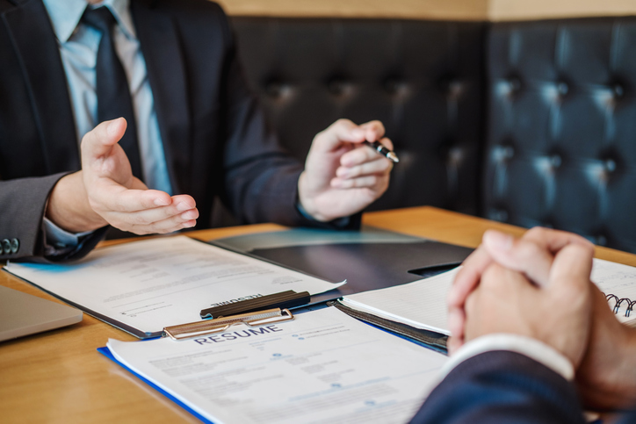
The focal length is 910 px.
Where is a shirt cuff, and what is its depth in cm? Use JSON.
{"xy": [513, 347], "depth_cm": 59.5}
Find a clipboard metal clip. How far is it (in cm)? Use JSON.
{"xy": [227, 323], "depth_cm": 74.6}
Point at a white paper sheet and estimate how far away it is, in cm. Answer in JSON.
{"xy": [163, 281], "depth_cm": 85.9}
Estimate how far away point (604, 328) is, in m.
0.64
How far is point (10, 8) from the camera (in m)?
1.15
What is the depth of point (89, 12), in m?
1.20
